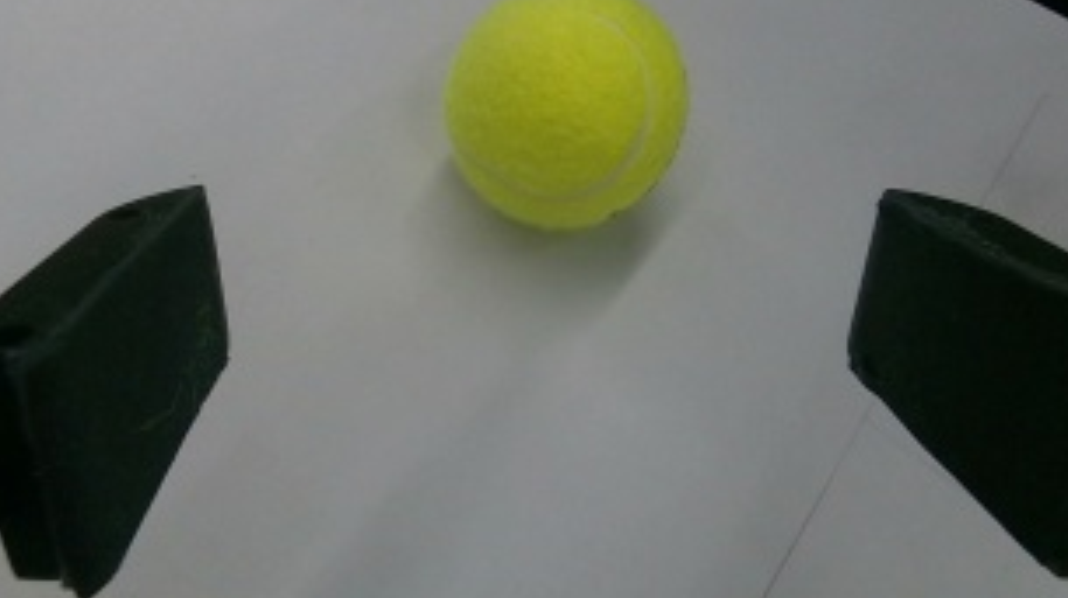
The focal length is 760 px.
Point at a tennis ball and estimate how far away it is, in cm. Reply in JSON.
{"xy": [565, 92], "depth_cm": 17.9}
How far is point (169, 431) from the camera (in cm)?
8.5
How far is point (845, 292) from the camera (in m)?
0.23
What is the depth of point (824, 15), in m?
0.31
